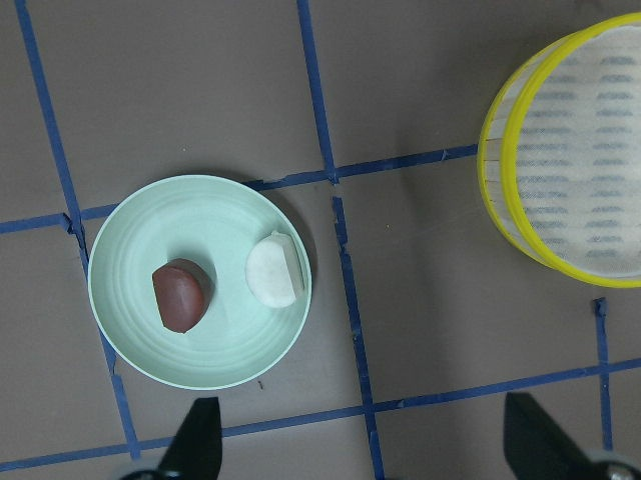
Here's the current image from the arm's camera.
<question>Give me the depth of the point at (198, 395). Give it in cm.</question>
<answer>46.5 centimeters</answer>
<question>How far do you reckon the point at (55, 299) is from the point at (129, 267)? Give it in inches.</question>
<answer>3.3 inches</answer>
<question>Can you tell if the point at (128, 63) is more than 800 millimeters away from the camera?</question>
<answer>No</answer>
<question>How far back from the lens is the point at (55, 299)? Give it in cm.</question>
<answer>44.5 centimeters</answer>
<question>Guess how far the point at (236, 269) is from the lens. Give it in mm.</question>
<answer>440 millimeters</answer>
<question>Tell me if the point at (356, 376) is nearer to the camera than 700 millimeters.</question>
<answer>Yes</answer>
